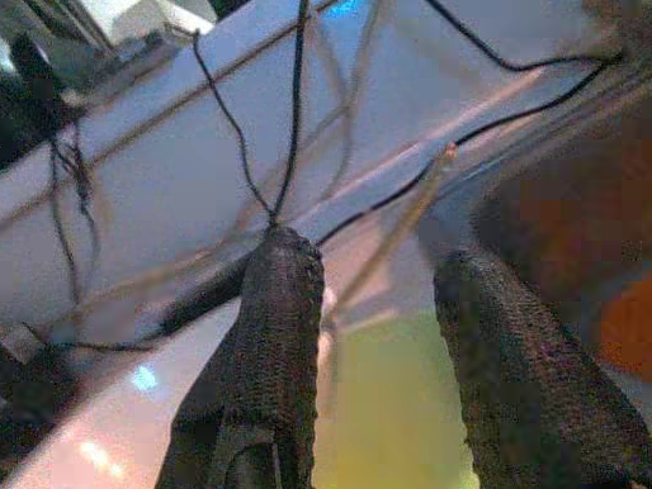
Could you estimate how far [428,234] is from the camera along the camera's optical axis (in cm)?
40.3

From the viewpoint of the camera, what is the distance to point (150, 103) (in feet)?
1.627

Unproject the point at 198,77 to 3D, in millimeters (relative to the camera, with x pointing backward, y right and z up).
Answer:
(-488, -120, 156)

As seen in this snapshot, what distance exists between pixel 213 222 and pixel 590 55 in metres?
0.402

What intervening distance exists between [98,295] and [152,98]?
0.223 metres

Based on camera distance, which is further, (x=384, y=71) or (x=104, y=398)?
(x=384, y=71)

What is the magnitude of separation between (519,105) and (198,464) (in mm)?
509

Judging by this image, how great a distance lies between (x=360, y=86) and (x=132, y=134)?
0.228 meters

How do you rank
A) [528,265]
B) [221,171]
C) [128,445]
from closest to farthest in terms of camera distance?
[128,445] → [528,265] → [221,171]

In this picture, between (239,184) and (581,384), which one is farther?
(239,184)

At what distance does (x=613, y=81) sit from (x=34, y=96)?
56.5 centimetres

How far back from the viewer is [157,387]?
0.845 feet

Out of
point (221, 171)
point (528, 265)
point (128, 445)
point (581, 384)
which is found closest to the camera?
point (581, 384)

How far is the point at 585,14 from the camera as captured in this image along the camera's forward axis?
0.478 metres

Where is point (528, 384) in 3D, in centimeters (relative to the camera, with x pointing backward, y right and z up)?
(-6.3, 2.5, -1.8)

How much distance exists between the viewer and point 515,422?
6.4cm

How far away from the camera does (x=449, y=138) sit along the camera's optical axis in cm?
51.4

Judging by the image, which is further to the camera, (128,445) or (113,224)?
(113,224)

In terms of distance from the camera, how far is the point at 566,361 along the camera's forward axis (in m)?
0.065

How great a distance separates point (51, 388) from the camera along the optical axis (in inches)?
20.99

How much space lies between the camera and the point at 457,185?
0.452 m

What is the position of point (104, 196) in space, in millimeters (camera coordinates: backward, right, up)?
(-531, -225, 48)

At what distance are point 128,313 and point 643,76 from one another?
554 millimetres
